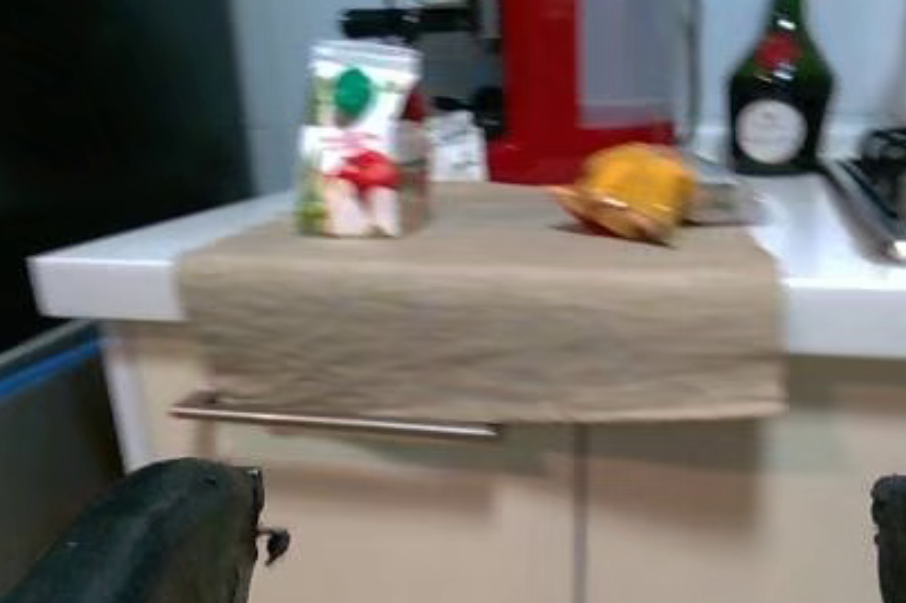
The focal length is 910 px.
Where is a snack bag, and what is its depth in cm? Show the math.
Position in the image: (364, 137)
Opposite edges: (301, 138), (427, 138)
Size in the image = 427 - 301 = 126 px
Physical size ≈ 7.9 cm
Depth = focal length * physical size / size in the image = 910 * 7.9 / 126 = 57.1 cm
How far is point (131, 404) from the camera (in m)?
0.58
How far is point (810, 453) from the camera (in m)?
0.48
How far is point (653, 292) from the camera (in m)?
0.45
